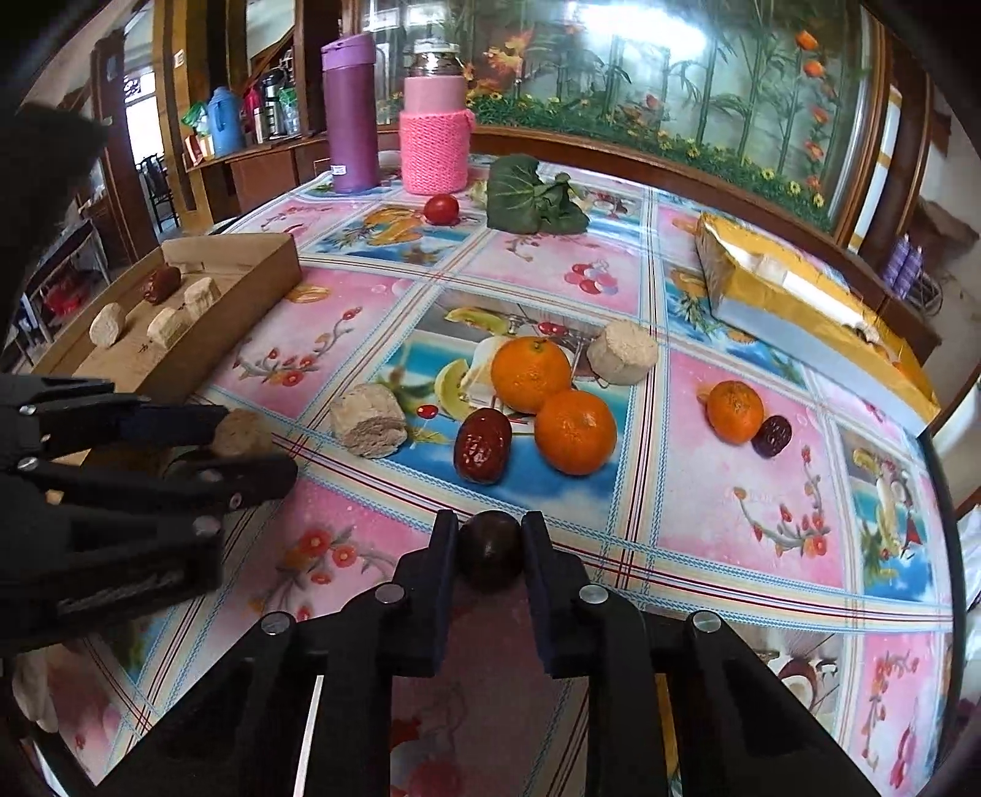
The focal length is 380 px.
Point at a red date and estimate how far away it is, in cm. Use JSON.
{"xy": [482, 449], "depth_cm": 13.9}
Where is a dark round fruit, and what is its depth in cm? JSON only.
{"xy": [488, 543], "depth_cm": 10.9}
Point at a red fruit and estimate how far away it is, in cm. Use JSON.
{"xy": [441, 211], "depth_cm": 29.4}
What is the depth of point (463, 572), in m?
0.12
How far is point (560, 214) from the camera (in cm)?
31.7
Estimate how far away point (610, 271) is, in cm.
26.5
